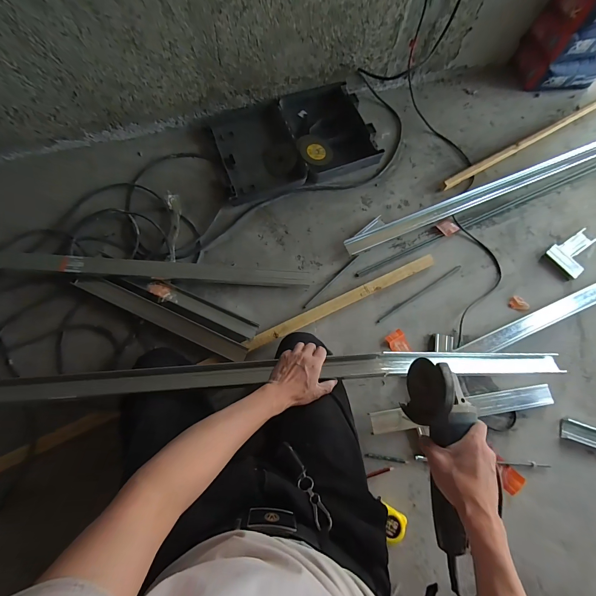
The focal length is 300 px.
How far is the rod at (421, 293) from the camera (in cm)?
86.8
